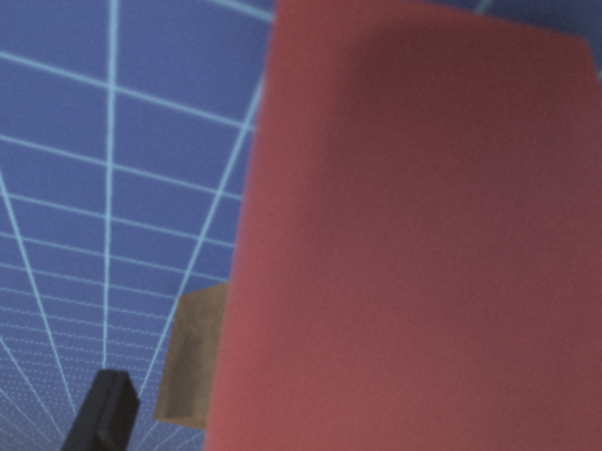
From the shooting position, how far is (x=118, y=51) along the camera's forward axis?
0.222 ft

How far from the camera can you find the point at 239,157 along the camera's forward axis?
86 millimetres

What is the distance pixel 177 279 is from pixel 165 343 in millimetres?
67

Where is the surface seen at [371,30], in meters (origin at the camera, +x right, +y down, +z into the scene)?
(0.008, -0.021, 0.052)

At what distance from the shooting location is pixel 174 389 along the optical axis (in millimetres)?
128

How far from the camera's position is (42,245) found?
12.3cm

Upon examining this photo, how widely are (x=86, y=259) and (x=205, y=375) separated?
0.045 meters

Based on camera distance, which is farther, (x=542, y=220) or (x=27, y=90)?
(x=27, y=90)

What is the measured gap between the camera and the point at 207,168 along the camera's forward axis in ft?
0.294

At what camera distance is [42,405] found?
0.355 meters

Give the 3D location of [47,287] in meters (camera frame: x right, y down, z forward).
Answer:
(-0.078, 0.019, 0.148)

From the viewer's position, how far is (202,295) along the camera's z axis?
13.9 cm

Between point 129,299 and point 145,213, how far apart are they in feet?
0.189

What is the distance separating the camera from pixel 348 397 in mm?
32

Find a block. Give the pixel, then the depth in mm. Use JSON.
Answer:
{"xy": [444, 285], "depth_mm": 38}

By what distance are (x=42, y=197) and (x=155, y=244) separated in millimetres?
27
